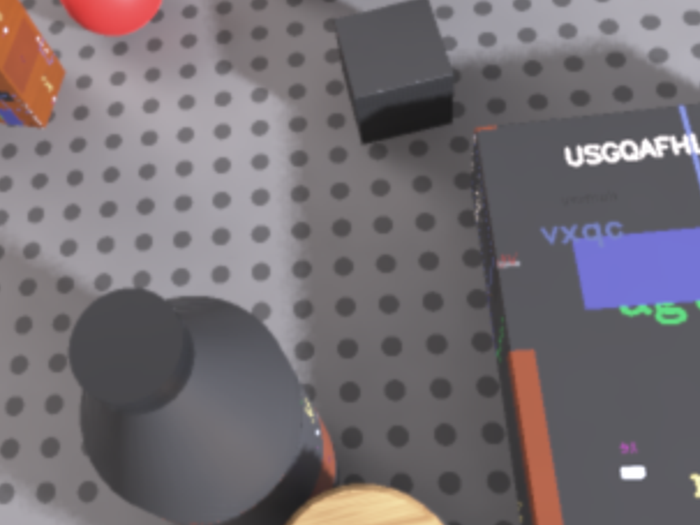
Seen from the camera, the spot at (x=643, y=477) lies at a depth of 35 cm.
In the comparison between the spot at (x=222, y=452) and the cube seen at (x=396, y=70), the closer to the camera is the spot at (x=222, y=452).
The camera's distance to the spot at (x=645, y=151) comes out to 40 cm.
